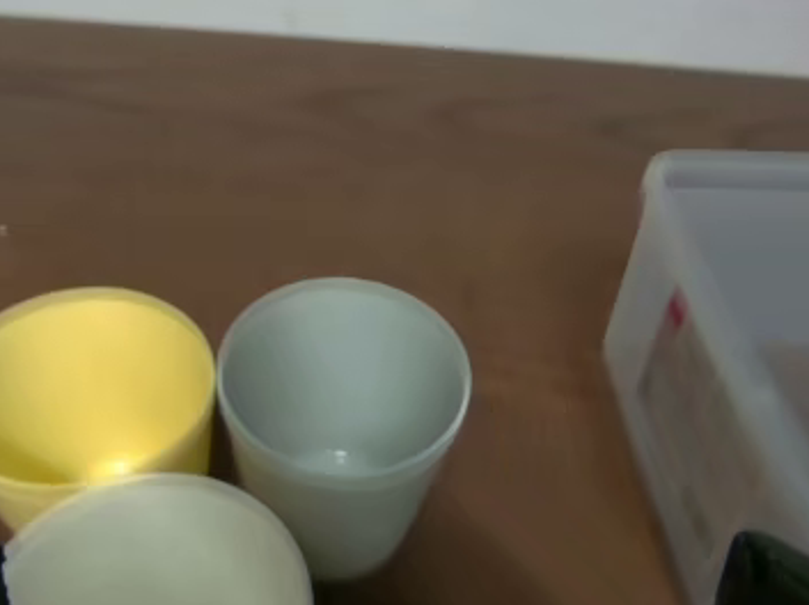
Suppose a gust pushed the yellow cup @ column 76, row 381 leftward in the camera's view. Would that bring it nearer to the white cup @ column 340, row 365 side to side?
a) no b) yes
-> a) no
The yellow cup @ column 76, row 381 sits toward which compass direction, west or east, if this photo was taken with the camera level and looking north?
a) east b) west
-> b) west
